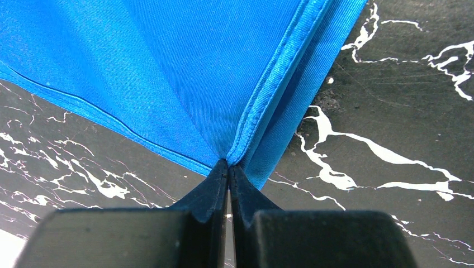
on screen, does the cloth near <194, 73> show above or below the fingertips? Above
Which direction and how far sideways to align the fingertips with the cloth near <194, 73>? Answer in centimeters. 1.6 centimeters to the left
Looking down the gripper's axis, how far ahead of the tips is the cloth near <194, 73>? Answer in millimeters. About 17 millimeters
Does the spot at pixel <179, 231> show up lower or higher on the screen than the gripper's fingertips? Lower
